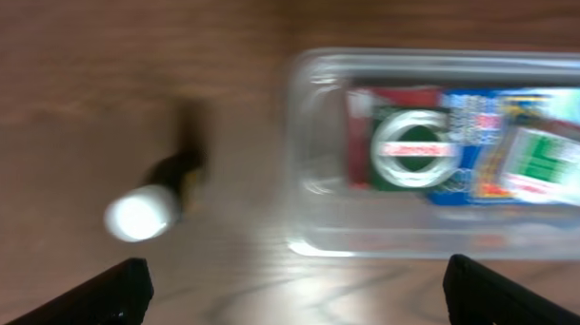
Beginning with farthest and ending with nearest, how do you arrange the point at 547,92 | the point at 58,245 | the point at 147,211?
1. the point at 58,245
2. the point at 547,92
3. the point at 147,211

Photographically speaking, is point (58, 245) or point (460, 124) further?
point (58, 245)

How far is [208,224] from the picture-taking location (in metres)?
0.304

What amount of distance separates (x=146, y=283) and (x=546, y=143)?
0.282 meters

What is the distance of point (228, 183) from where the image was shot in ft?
0.974

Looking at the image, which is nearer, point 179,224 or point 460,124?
point 460,124

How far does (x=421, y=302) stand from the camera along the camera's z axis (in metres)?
0.323

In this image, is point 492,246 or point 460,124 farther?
point 492,246

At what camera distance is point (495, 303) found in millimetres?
71

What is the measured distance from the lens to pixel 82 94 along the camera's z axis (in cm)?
28.0

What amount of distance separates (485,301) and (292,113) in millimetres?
229

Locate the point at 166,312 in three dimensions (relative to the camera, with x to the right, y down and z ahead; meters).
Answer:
(-0.129, 0.157, 0.321)

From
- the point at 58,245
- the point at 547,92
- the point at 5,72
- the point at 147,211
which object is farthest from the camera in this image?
the point at 58,245

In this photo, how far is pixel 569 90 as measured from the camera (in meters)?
0.253

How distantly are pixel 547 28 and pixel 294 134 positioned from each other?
24.6 centimetres

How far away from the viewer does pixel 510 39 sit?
27.7 cm

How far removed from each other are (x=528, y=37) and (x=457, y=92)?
0.100 m

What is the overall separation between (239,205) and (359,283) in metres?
0.147

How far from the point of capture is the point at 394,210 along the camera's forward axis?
0.304m

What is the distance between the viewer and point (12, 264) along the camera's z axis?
1.013ft

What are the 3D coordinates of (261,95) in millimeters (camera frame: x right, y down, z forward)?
(-26, -61, 282)

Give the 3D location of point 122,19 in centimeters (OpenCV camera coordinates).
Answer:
(-14.7, -12.5, 26.9)

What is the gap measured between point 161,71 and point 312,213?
0.192m
